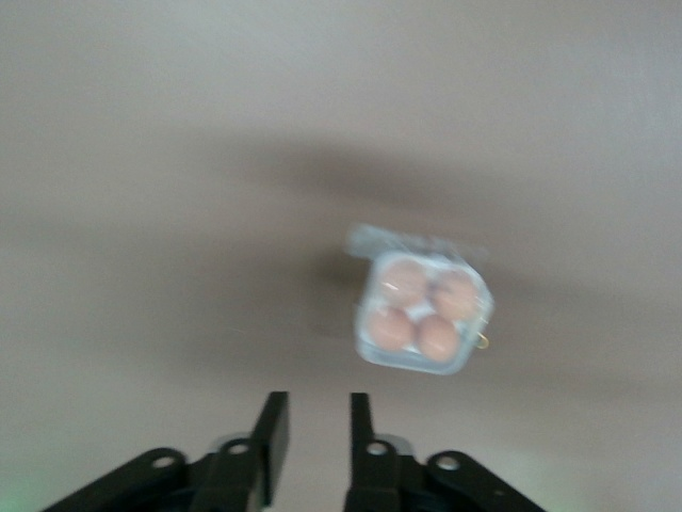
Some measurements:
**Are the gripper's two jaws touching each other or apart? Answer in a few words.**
Apart, with a gap between

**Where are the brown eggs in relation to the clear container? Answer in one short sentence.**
The brown eggs are inside the clear container.

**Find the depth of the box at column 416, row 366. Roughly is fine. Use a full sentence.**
The distance between the lens and the box at column 416, row 366 is 0.39 m.

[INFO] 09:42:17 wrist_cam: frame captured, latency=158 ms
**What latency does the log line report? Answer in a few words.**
158 ms

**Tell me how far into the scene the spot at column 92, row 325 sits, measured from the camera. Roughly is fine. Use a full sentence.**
The spot at column 92, row 325 appears at a camera distance of 0.39 m.

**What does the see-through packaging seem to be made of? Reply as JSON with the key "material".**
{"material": "plastic"}

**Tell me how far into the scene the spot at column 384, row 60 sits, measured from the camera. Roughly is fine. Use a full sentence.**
In camera coordinates, the spot at column 384, row 60 has a depth of 0.32 m.

